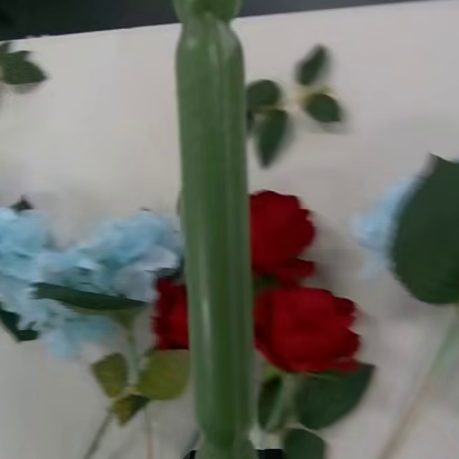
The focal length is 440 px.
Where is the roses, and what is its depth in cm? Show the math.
Location: (306, 328)
Endpoints: (307, 287), (307, 372)
Span in pixels = 372 - 287 = 85 px
Physical span ≈ 6.1 cm
Distance = focal length * physical span / span in pixels = 440 * 6.1 / 85 = 31.6 cm
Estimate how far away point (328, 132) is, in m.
0.401
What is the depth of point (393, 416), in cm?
33.6
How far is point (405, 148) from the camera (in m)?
0.370
